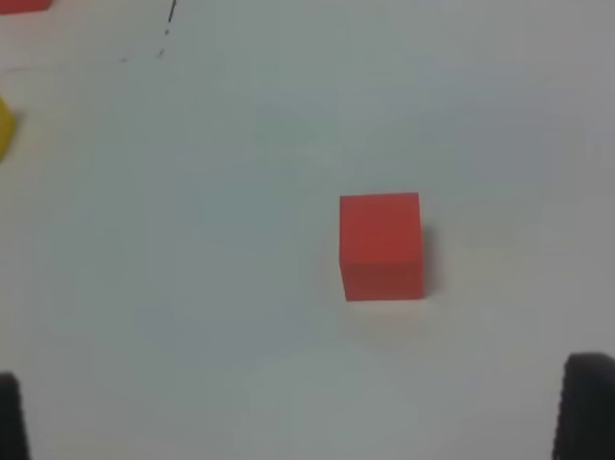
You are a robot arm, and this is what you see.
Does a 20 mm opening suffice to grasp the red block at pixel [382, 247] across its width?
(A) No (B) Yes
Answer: A
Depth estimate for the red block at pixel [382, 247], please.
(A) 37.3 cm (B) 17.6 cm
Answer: A
